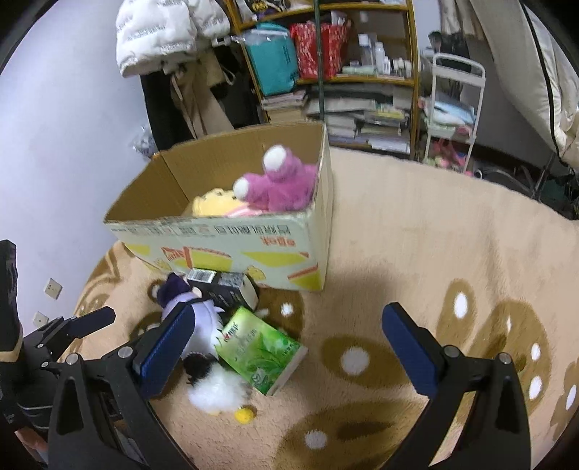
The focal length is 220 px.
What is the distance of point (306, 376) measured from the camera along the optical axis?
6.93 inches

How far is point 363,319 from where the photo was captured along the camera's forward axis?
0.197 m

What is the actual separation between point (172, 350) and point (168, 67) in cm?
99.2

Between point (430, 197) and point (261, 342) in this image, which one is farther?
point (430, 197)

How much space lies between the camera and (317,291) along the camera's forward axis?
0.222m

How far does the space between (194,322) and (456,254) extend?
26.8 centimetres

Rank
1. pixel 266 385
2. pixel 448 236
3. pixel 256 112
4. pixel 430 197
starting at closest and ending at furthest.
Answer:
1. pixel 266 385
2. pixel 448 236
3. pixel 430 197
4. pixel 256 112

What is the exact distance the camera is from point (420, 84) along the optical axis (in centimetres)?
59.8

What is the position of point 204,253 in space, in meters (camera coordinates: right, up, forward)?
(-0.077, -0.012, 0.195)

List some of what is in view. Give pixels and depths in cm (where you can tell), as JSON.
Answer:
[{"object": "white trolley", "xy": [452, 105], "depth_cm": 54.2}, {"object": "pink plush", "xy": [278, 180], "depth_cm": 18.1}, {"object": "cluttered shelf", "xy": [325, 54], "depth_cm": 61.1}, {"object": "cardboard box", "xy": [235, 238], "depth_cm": 16.5}, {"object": "black carton", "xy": [224, 285], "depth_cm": 19.6}, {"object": "purple plush doll", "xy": [197, 318]}]

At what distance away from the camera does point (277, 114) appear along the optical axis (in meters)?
0.894

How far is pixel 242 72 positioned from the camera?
0.861m

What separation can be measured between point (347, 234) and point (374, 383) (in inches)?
6.60

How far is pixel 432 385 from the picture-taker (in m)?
0.052

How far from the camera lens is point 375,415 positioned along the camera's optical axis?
13.9 centimetres

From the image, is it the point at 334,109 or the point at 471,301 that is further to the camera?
the point at 334,109

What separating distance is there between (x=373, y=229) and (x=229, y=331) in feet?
0.642

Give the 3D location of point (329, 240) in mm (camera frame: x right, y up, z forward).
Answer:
(45, 0, 245)
